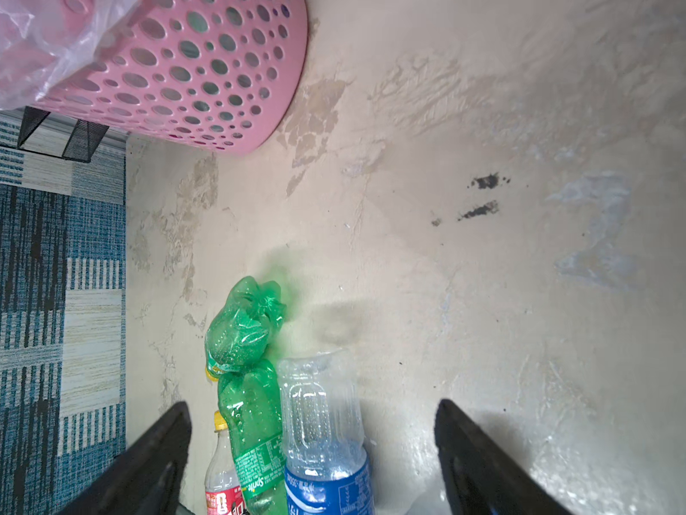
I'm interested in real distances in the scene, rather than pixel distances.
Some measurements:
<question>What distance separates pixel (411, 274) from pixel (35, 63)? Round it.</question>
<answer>Pixel (35, 63) lies at a distance from pixel (411, 274) of about 27cm.</answer>
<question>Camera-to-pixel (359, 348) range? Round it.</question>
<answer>The scene depth at pixel (359, 348) is 25cm.</answer>
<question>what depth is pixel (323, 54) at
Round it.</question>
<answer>Pixel (323, 54) has a depth from the camera of 29cm.</answer>
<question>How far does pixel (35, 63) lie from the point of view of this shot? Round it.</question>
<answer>From where the picture was taken, pixel (35, 63) is about 15cm away.</answer>
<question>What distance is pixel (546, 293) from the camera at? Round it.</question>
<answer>The estimated depth of pixel (546, 293) from the camera is 18cm.</answer>
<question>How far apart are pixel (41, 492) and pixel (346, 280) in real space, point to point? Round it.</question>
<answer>Taking depth into account, pixel (41, 492) and pixel (346, 280) are 77cm apart.</answer>
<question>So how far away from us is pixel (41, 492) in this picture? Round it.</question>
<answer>Pixel (41, 492) lies at roughly 51cm from the camera.</answer>
